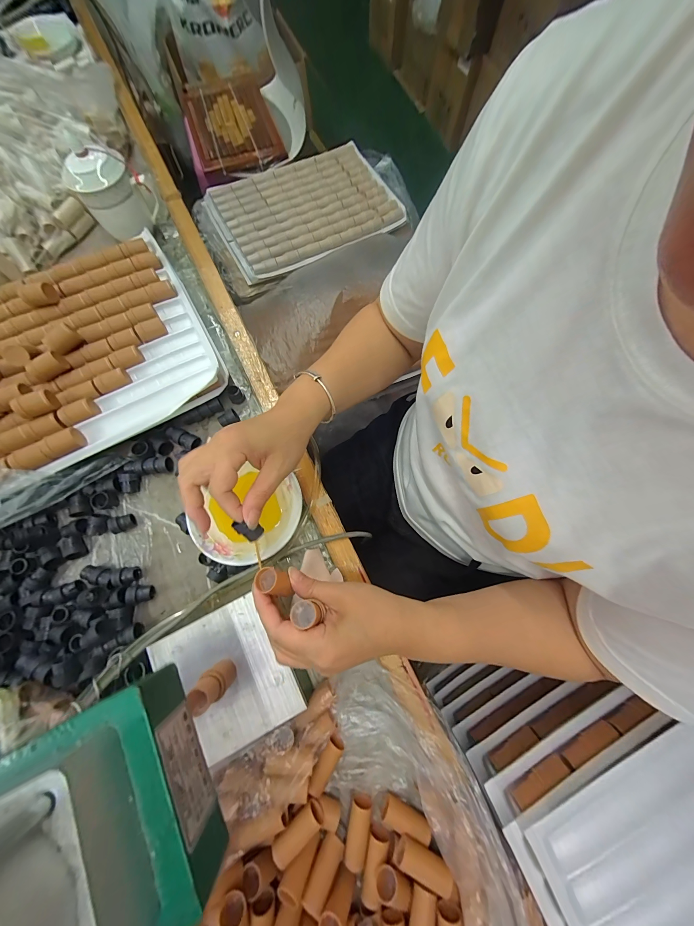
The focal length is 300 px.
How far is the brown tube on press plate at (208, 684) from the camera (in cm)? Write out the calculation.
Endpoints: (187, 710), (234, 663)
Actual span ≈ 5.9 cm
Span in the image = √((234 − 187)² + (710 − 663)²) = 66 px
Distance = focal length × actual span ÷ span in the image = 300 × 5.9 ÷ 66 = 26.8 cm
